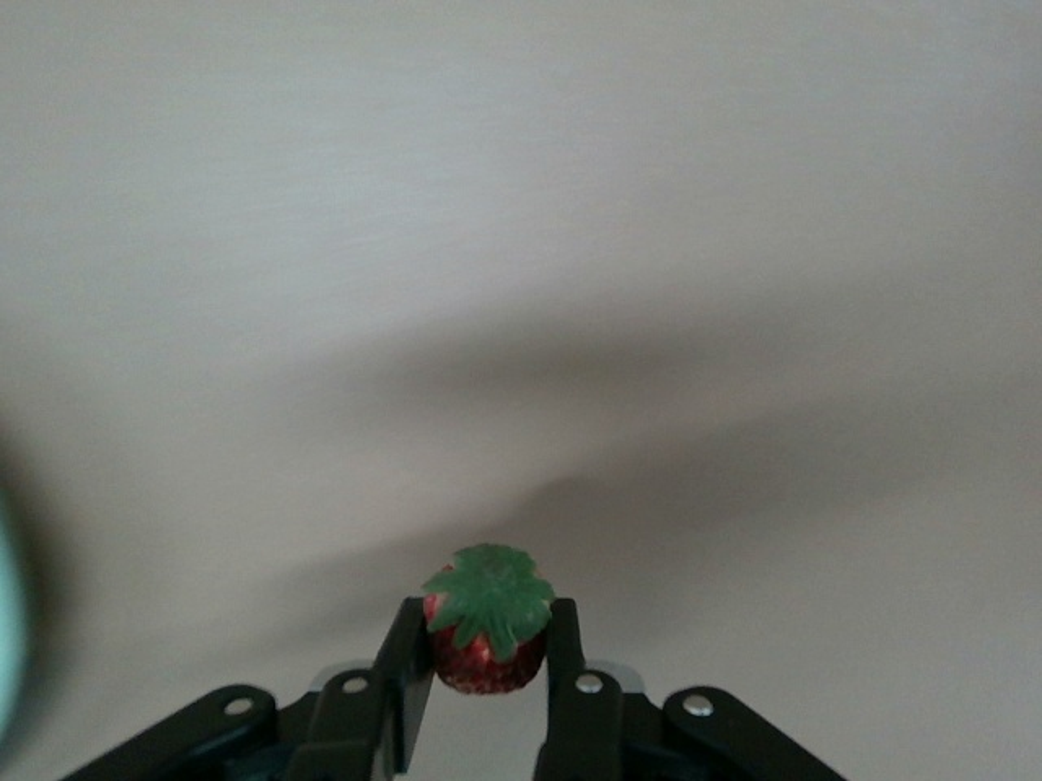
the strawberry depth value = 143mm
width across the strawberry = 28mm
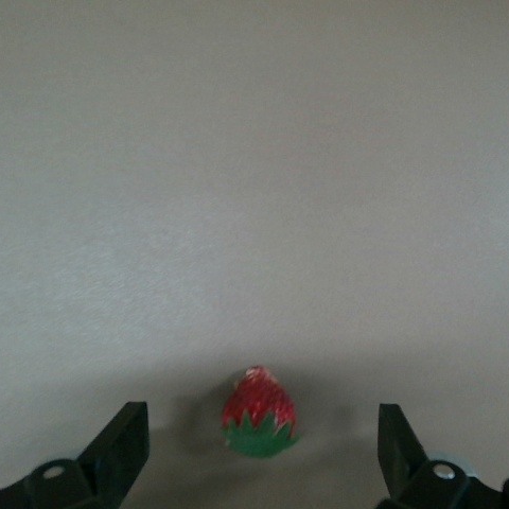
the strawberry depth value = 164mm
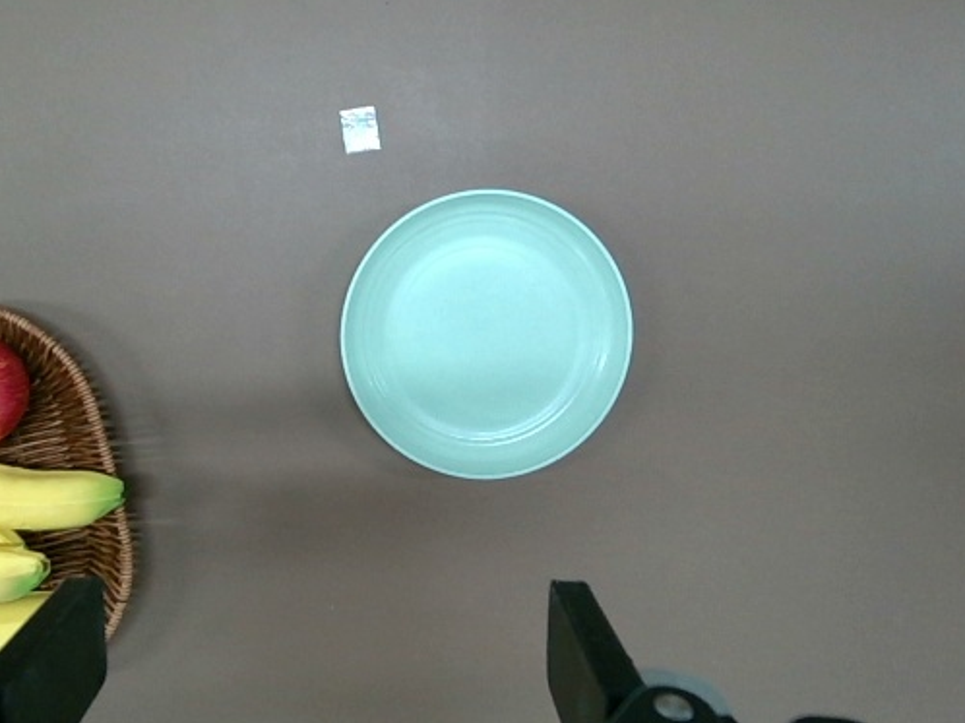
the wicker basket depth value = 517mm
